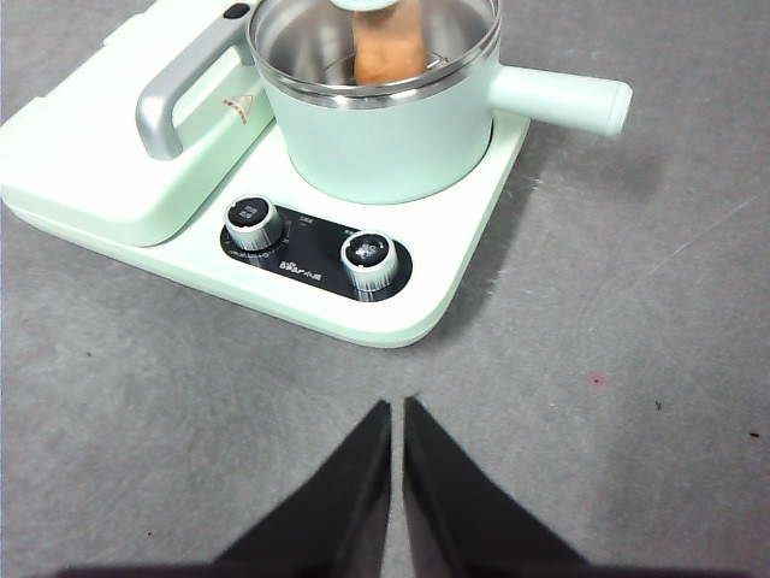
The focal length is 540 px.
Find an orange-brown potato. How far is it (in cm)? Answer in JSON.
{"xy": [390, 48], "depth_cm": 33.5}
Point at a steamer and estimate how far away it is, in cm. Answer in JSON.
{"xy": [379, 133], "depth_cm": 32.0}
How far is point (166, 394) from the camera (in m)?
0.367
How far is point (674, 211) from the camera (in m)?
0.411
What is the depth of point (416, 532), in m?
0.105
